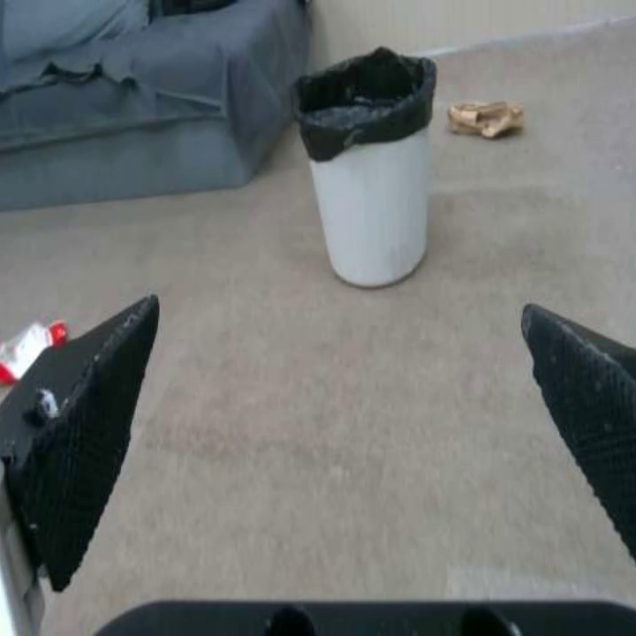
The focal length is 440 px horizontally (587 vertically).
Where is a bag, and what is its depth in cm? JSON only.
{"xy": [395, 85], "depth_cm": 81.6}
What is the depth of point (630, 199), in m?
0.829
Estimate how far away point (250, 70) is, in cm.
109.9
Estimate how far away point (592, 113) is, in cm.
107.4
